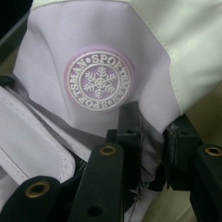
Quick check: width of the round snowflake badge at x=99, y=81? ~0.030 metres
